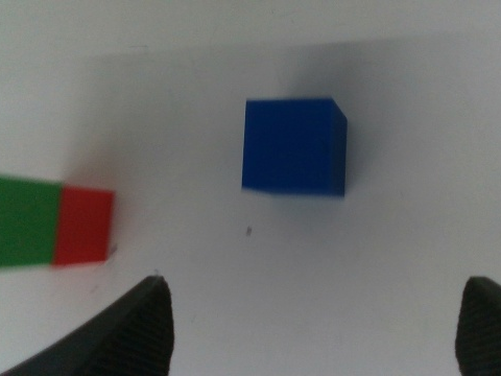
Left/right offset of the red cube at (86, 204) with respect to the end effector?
Left 13.9 cm.
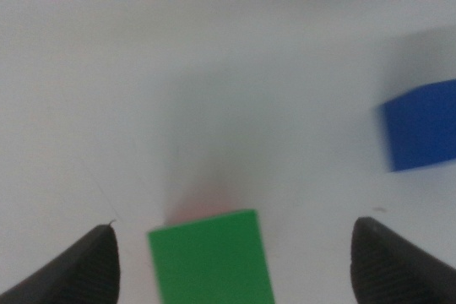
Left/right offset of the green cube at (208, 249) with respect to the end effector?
Left 1.2 cm.
